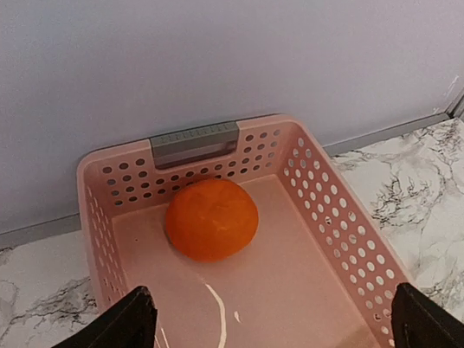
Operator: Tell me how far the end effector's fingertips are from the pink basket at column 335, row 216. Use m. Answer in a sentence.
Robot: The separation between the fingertips and the pink basket at column 335, row 216 measures 0.179 metres.
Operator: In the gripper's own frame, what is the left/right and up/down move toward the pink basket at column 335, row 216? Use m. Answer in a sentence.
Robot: To line the gripper up with the pink basket at column 335, row 216 in its own frame, it should move 0.059 metres right and 0.076 metres down.
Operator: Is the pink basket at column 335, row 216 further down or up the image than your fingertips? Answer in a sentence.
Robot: The pink basket at column 335, row 216 is further up in the image.
